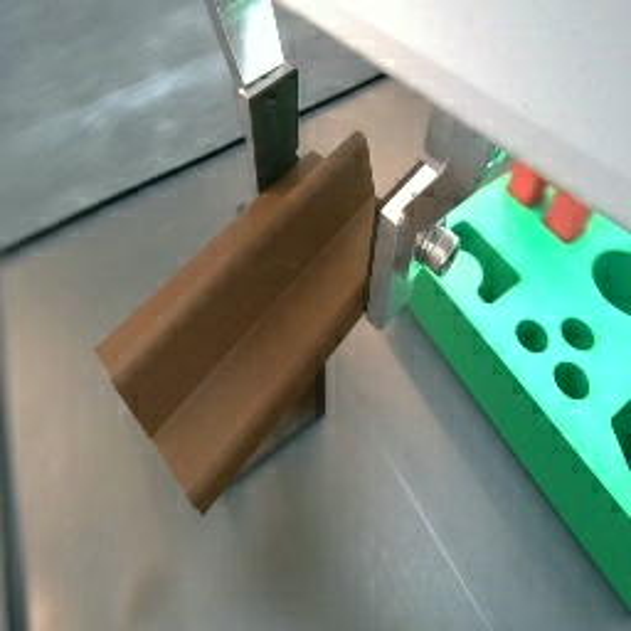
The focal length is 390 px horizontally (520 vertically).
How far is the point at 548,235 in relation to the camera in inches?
12.28

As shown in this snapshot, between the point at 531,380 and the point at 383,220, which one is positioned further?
the point at 531,380

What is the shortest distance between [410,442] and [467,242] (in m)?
0.140

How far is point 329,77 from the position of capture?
50.2cm

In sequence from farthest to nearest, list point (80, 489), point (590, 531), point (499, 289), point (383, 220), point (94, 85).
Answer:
point (94, 85) > point (499, 289) > point (80, 489) > point (590, 531) > point (383, 220)

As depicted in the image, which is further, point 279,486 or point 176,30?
point 176,30

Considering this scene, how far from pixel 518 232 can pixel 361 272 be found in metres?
0.237

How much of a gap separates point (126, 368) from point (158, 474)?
0.671ft

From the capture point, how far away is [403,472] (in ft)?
0.907

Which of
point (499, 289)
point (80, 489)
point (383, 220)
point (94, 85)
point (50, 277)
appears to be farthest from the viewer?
point (94, 85)

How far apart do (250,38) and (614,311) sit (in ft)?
0.952

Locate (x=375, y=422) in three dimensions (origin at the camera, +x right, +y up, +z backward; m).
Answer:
(0.052, -0.062, -0.295)

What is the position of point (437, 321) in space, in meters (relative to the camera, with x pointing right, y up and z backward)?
(0.104, -0.004, -0.310)

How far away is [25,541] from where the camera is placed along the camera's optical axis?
0.264 meters

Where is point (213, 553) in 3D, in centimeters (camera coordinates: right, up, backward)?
(-6.3, -11.9, -25.5)

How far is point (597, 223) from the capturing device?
1.036 feet

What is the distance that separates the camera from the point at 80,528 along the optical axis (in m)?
0.266

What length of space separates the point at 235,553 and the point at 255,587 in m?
0.021

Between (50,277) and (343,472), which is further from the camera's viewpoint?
(50,277)

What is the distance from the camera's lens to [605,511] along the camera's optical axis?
22.3 cm

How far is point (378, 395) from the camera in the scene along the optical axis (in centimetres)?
30.5

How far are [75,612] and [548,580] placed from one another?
30.0 cm

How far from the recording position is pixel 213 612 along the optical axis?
0.784 feet
